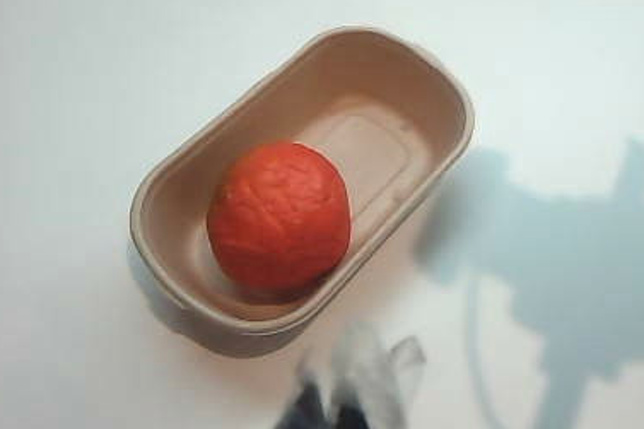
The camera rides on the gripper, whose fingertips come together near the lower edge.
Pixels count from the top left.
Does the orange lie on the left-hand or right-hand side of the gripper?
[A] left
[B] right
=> A
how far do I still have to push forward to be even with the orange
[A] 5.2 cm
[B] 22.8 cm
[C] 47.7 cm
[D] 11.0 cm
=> B
